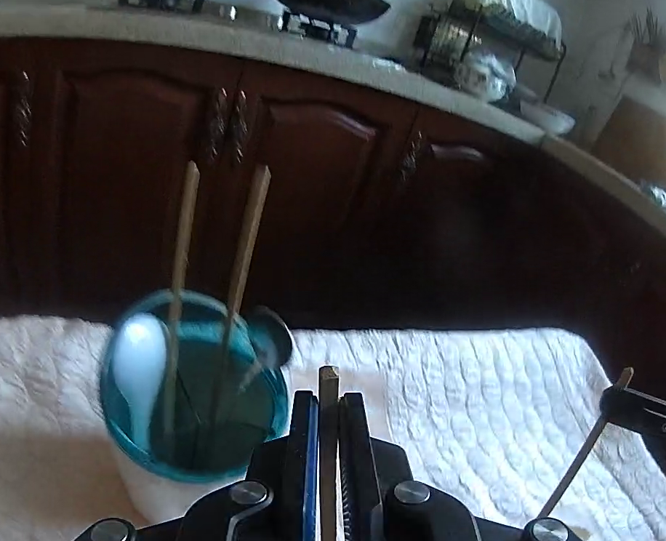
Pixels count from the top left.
From where the picture was taken, point <659, 378> is about 72.9 cm away.
The camera's distance to point <470, 403> comes out to 47.6 cm.
From where the picture was taken, point <79, 90> is about 69.8 cm away.
Point <659, 378> and point <478, 37> sit about 115.7 cm from each other.
Depth-wise, of point <660, 263> and point <326, 304>, the nearer is point <660, 263>.
The 3D distance between point <326, 304> and point <234, 166> comes to 47.5 cm.
The camera is separated from point <478, 37> by 129.5 cm.
The distance from point <470, 403> to point <79, 90> is 82.9 cm.
